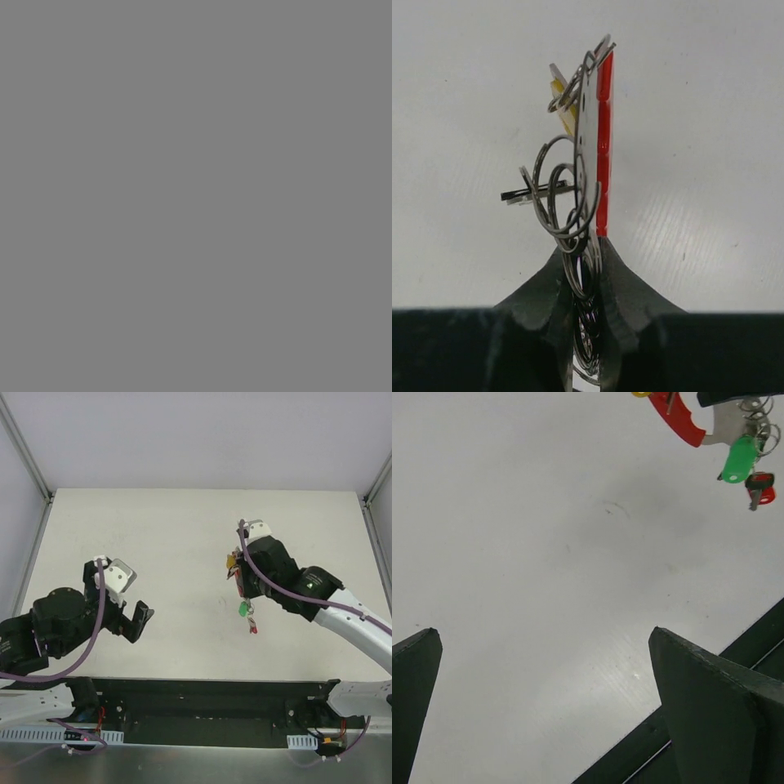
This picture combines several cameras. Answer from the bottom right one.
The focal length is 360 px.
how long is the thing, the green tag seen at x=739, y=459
0.040 m
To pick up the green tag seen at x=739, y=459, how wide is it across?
0.021 m
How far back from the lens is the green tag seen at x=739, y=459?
0.291 m
